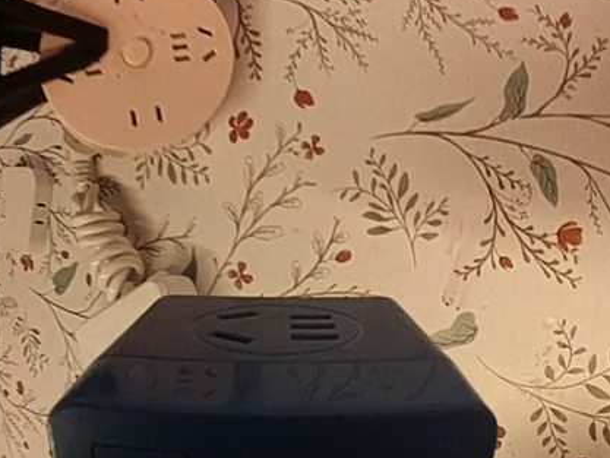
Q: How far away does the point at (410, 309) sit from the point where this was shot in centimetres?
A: 22.0 cm
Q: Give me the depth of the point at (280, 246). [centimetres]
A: 25.0 cm
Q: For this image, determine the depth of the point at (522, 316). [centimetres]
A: 19.9 cm
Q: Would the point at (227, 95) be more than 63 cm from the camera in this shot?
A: no
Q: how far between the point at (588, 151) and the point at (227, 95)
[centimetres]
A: 18.8 cm
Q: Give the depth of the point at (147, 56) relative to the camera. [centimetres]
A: 23.3 cm
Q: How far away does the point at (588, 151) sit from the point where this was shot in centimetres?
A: 19.0 cm
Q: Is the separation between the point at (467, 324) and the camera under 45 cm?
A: yes
